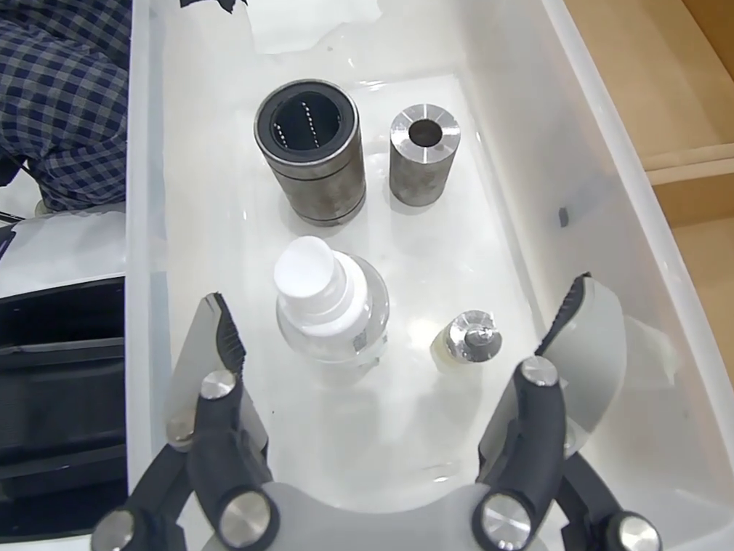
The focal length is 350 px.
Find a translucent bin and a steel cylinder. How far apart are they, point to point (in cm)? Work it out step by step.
Translucent bin: at (546, 198), depth ≈ 18.3 cm
Steel cylinder: at (307, 134), depth ≈ 19.6 cm
Offset across the image ≈ 13.7 cm
Depth offset = 19.6 - 18.3 = 1.3 cm
Total distance = √(offset across the image² + depth offset²) = √(13.7² + 1.3²) = 13.8 cm
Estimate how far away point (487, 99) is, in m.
0.232
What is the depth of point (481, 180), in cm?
23.6
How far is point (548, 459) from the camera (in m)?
0.070
